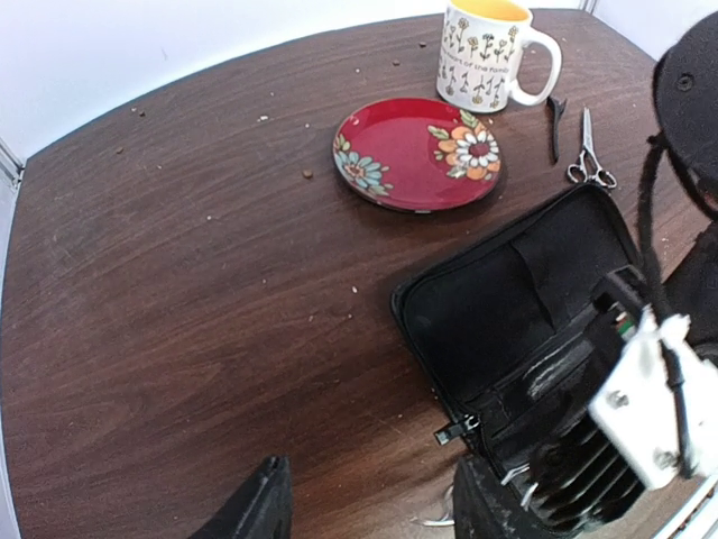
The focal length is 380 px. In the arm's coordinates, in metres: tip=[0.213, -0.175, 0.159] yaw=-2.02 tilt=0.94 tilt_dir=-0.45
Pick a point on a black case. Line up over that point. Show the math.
Black case: pixel (491, 320)
Going straight down, the gripper lands at: (373, 476)
Offset right in the image ≈ 0.081 m
Offset up in the image ≈ 0.100 m
Image right, in the arm's axes = (cos(yaw), sin(yaw)) = (cos(-2.02), sin(-2.02)) = (-0.434, -0.901)
Image up, in the arm's axes = (-sin(yaw), cos(yaw)) = (0.901, -0.434)
Move = offset right × image right + offset up × image up = 0.081 × (-0.434, -0.901) + 0.100 × (0.901, -0.434) = (0.055, -0.116) m
Target = tip + move = (0.213, -0.175) + (0.055, -0.116) = (0.268, -0.291) m
Distance to move = √(0.055² + (-0.116)²) = 0.128 m
Lined up before the move (within 0.02 m)? 0.128 ≥ 0.02, so no
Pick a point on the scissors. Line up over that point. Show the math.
Scissors: pixel (579, 167)
Going straight down, the gripper lands at: (373, 476)
Offset right in the image ≈ 0.218 m
Offset up in the image ≈ 0.275 m
Image right, in the arm's axes = (cos(yaw), sin(yaw)) = (cos(-2.02), sin(-2.02)) = (-0.434, -0.901)
Image up, in the arm's axes = (-sin(yaw), cos(yaw)) = (0.901, -0.434)
Move = offset right × image right + offset up × image up = 0.218 × (-0.434, -0.901) + 0.275 × (0.901, -0.434) = (0.153, -0.316) m
Target = tip + move = (0.213, -0.175) + (0.153, -0.316) = (0.366, -0.491) m
Distance to move = √(0.153² + (-0.316)²) = 0.351 m
Lined up before the move (within 0.02 m)? 0.351 ≥ 0.02, so no
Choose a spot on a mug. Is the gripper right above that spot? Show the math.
Mug: pixel (487, 34)
Going straight down, the gripper lands at: (373, 476)
Offset right in the image ≈ 0.108 m
Offset up in the image ≈ 0.345 m
Image right, in the arm's axes = (cos(yaw), sin(yaw)) = (cos(-2.02), sin(-2.02)) = (-0.434, -0.901)
Image up, in the arm's axes = (-sin(yaw), cos(yaw)) = (0.901, -0.434)
Move = offset right × image right + offset up × image up = 0.108 × (-0.434, -0.901) + 0.345 × (0.901, -0.434) = (0.264, -0.247) m
Target = tip + move = (0.213, -0.175) + (0.264, -0.247) = (0.477, -0.422) m
Distance to move = √(0.264² + (-0.247)²) = 0.362 m
Lined up (within 0.02 m)? 0.362 ≥ 0.02, so no
